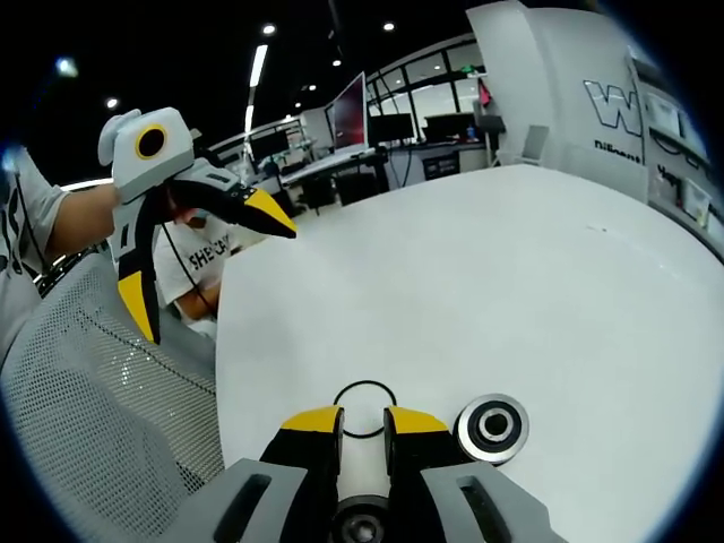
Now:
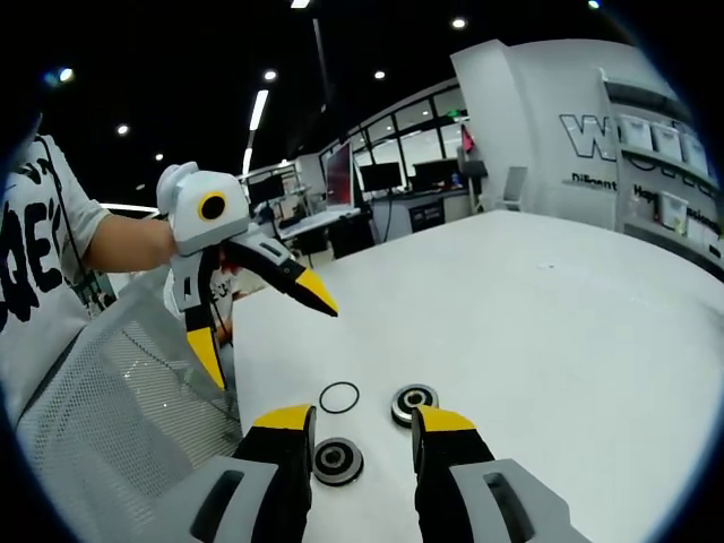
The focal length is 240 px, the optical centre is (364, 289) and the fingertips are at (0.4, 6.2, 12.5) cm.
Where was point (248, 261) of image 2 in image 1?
[198, 198]
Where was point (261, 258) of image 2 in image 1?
[208, 188]
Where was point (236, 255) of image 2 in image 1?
[184, 193]
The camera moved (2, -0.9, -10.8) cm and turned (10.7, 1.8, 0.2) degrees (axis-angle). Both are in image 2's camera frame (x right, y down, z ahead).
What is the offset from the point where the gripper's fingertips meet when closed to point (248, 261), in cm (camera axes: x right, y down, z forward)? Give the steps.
Same point in image 1: (198, 198)
Lens distortion: too large to triangulate
Depth: about 21.6 cm
Right of the camera: about -11.4 cm
Down from the camera: about -2.7 cm
From the fingertips = (right, down, depth) - fingertips = (-11.4, -2.7, 21.6) - (0.4, 6.2, 12.5) = (-11.8, -8.9, 9.1) cm
Between the fingers? no
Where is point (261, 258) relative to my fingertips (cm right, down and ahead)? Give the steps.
Same point in image 1: (208, 188)
Lens distortion: too large to triangulate
Depth: about 21.0 cm
Right of the camera: about -9.6 cm
Down from the camera: about -2.9 cm
From the fingertips = (right, down, depth) - fingertips = (-9.6, -2.9, 21.0) - (0.4, 6.2, 12.5) = (-10.0, -9.1, 8.5) cm
Between the fingers? no
